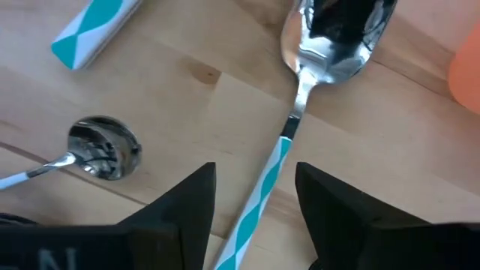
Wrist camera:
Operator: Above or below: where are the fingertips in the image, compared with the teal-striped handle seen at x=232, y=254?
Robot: Above
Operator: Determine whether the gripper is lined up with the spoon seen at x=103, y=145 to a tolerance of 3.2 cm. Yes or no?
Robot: No
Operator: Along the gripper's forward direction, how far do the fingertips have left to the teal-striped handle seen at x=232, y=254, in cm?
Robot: 1.3
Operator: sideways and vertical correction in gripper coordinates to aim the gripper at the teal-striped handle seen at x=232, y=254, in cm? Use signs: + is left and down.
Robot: (1.4, 6.1)
